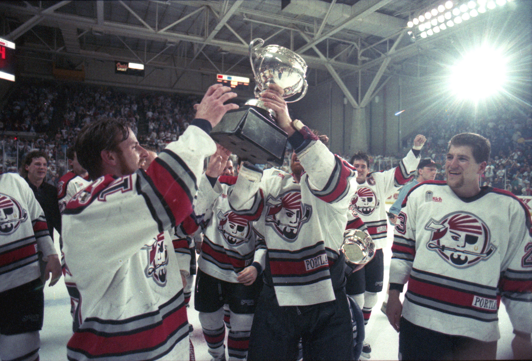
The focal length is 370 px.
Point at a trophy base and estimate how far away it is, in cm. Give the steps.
Location: (251, 135)
Endpoints: (220, 121), (284, 150)
Size in pixels = √((284 − 220)² + (150 − 121)²) = 70 px
True size ≈ 27.8 cm
Depth = focal length × true size ÷ size in pixels = 370 × 27.8 ÷ 70 = 146.9 cm
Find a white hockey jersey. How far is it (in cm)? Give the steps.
Location: (299, 221)
Endpoints: (299, 151), (300, 304)
Size in pixels = √((300 − 299)² + (304 − 151)²) = 153 px
True size ≈ 80.6 cm
Depth = focal length × true size ÷ size in pixels = 370 × 80.6 ÷ 153 = 194.9 cm
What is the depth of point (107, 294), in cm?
128.8
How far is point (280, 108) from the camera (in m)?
1.561
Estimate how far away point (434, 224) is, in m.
1.869
